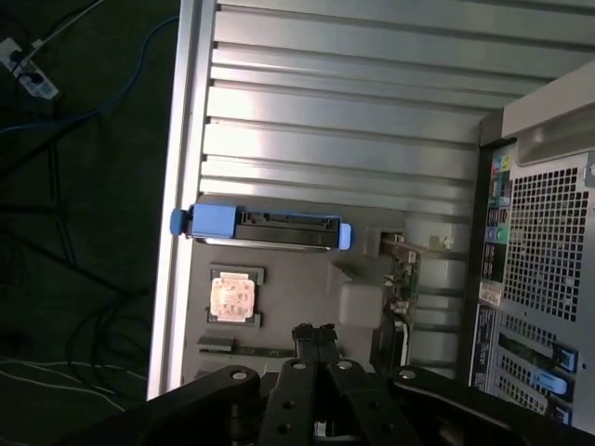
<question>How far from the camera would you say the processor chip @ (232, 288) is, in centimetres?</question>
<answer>36.6 centimetres</answer>
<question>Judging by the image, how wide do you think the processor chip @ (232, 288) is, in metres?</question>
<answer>0.044 metres</answer>
